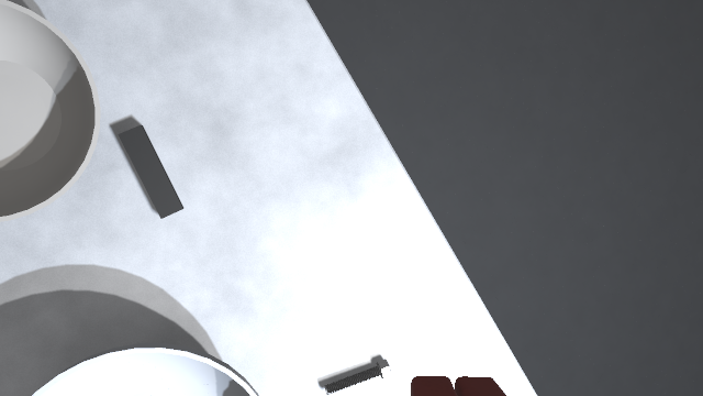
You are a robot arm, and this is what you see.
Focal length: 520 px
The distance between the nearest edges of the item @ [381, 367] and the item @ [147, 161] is 0.17 m.
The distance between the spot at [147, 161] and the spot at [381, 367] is 0.23 m.
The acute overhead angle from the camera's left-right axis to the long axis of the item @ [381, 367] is 15°.
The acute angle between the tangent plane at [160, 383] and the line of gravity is 79°.
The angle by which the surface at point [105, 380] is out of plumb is 52°.
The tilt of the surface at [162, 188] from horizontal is 0°.
